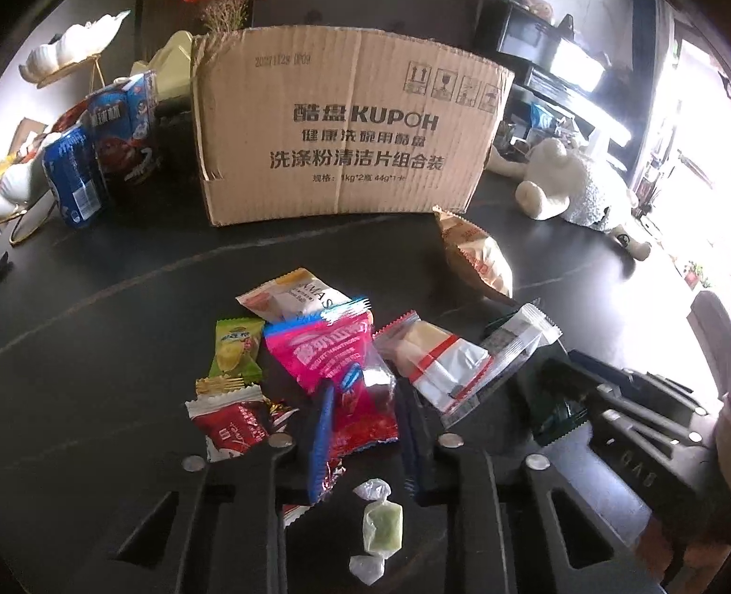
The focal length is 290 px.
What's the z-distance of the surface at (x=280, y=384) from the camera? Reply in plain English. The surface at (x=280, y=384) sits about 14.0 centimeters away.
How far does the camera sit from the red sachet located at (x=231, y=427)? Reply in plain English. It's roughly 9.8 centimeters from the lens.
Which is further off, the red-striped white pack located at (x=439, y=366) or the carton located at (x=349, y=120)? Reply in plain English. It's the carton.
Can you tell how far the pink pouch located at (x=342, y=370) is from the camera? Reply in plain English. Its depth is about 12.0 centimeters.
Does the camera see the small green sachet located at (x=236, y=351) from a shorter distance than the pale green wrapped candy located at (x=380, y=531)? True or false? False
